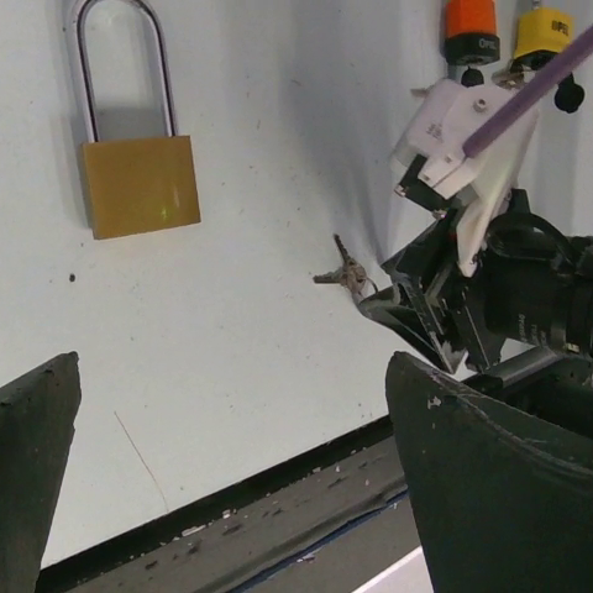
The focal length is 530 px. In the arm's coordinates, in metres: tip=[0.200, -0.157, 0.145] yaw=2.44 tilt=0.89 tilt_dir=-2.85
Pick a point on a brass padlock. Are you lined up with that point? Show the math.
Brass padlock: at (137, 185)
Where the gripper would land, going straight down: (79, 298)
Error right in the picture: about 0.027 m
Error up in the picture: about 0.054 m
Picture right, in the arm's axes = (cos(yaw), sin(yaw)) = (cos(2.44), sin(2.44)) = (-0.764, 0.645)
Picture up, in the arm's axes = (-sin(yaw), cos(yaw)) = (-0.645, -0.764)
Move = error right * picture right + error up * picture up = 0.027 * (-0.764, 0.645) + 0.054 * (-0.645, -0.764) = (-0.055, -0.024) m
Target = tip + move = (0.200, -0.157) + (-0.055, -0.024) = (0.145, -0.181) m
Distance to move = sqrt((-0.055)^2 + (-0.024)^2) = 0.060 m
Lined up (within 0.02 m)? 0.060 >= 0.02, so no
